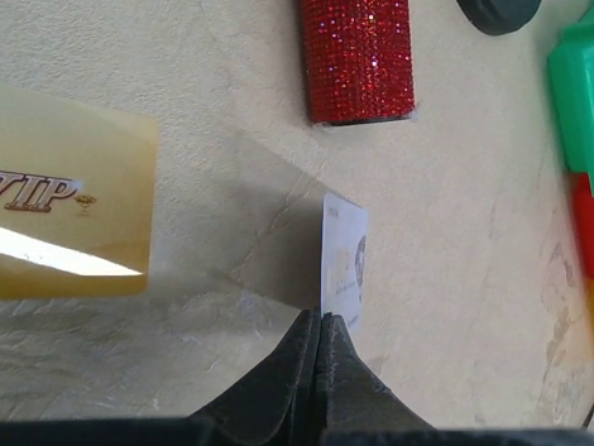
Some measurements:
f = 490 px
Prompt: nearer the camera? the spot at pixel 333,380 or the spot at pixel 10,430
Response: The closer one is the spot at pixel 10,430.

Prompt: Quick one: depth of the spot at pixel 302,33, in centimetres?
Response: It's about 19.5 cm away.

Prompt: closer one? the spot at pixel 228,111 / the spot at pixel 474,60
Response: The spot at pixel 228,111 is in front.

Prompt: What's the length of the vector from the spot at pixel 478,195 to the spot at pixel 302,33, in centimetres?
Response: They're about 15.7 cm apart.

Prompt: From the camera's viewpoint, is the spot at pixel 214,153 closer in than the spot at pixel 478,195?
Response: Yes.

